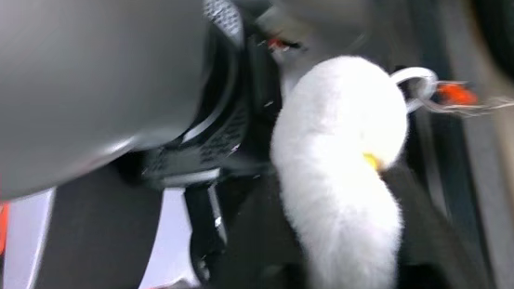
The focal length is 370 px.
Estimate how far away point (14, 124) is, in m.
0.09
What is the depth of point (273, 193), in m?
0.07
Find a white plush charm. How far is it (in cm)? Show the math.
Pixel: (341, 124)
Opposite edges: (282, 198), (397, 204)
Apparent span = √((397 - 282)² + (204 - 198)²) = 115 px
Real span ≈ 2.0 cm
Depth = focal length · real span / apparent span = 370 · 2.0 / 115 = 6.4 cm
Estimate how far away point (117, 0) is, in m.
0.10
